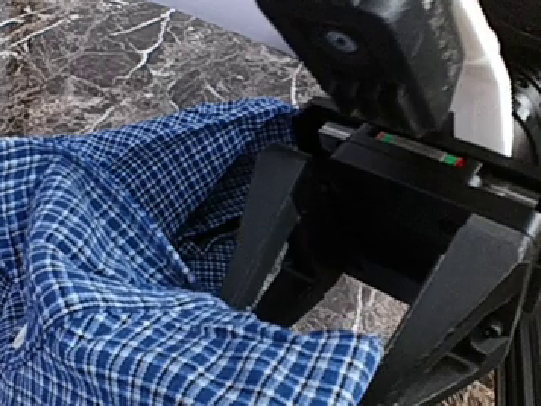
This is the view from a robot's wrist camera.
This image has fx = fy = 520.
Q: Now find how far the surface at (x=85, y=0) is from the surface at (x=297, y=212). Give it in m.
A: 0.521 m
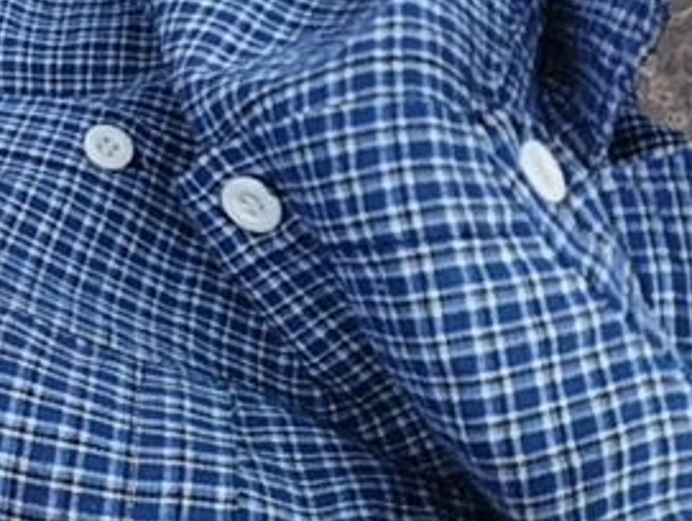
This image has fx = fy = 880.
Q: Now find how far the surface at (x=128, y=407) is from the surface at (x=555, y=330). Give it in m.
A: 0.076 m
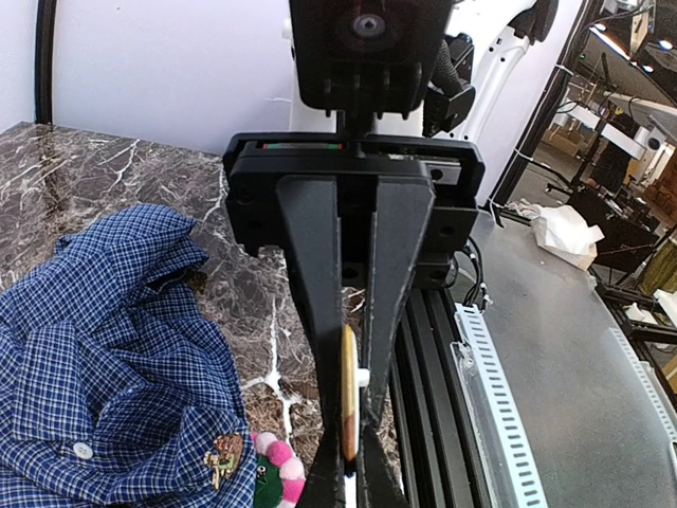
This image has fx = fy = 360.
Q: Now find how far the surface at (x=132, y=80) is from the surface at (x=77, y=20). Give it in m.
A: 0.187 m
